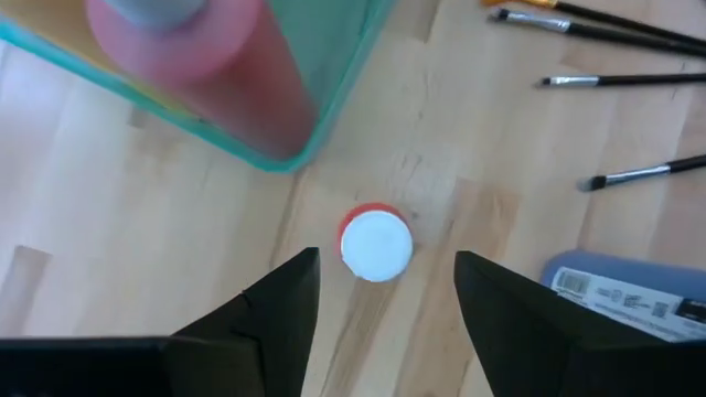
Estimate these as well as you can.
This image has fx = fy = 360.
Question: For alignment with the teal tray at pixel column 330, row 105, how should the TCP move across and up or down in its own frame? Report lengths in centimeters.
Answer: left: 2.8, up: 3.5

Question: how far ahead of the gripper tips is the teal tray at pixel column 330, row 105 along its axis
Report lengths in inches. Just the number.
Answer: 5.8

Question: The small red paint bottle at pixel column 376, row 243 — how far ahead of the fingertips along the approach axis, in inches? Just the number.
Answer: 0.9

